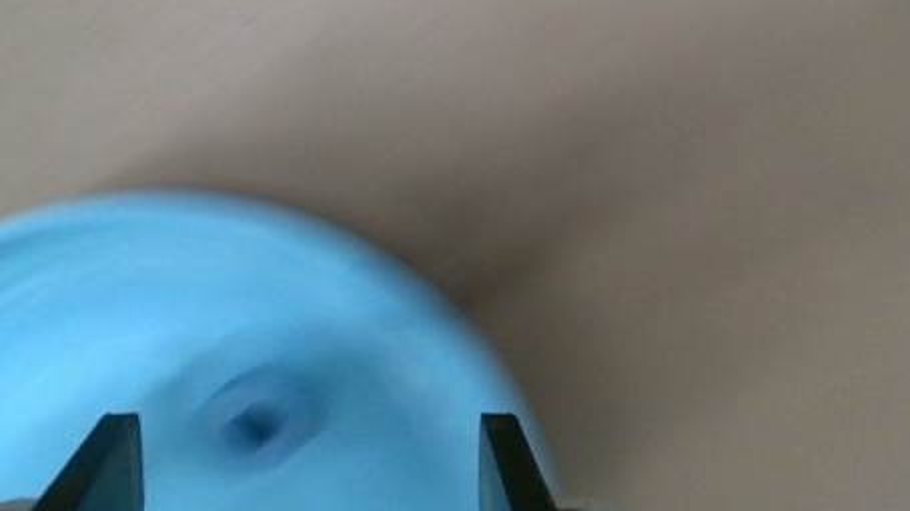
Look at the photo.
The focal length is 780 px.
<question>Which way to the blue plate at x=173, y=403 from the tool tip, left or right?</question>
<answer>left</answer>
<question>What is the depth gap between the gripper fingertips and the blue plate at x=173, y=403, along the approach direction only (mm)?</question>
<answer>35</answer>
